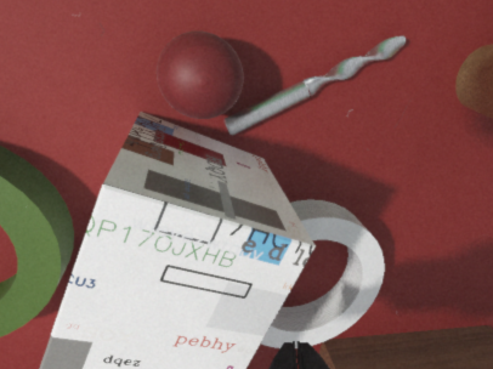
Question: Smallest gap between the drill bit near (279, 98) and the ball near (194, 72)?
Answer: 10 millimetres.

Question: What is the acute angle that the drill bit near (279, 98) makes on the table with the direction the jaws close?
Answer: 23°.

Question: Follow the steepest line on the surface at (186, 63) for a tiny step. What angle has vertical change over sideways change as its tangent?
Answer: 30°.

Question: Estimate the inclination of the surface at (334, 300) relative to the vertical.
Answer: 0°.

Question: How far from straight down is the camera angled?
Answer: 26°.

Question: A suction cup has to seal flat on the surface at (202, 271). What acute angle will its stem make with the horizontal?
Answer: 90°.

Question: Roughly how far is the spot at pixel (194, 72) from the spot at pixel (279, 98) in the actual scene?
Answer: 56 millimetres.

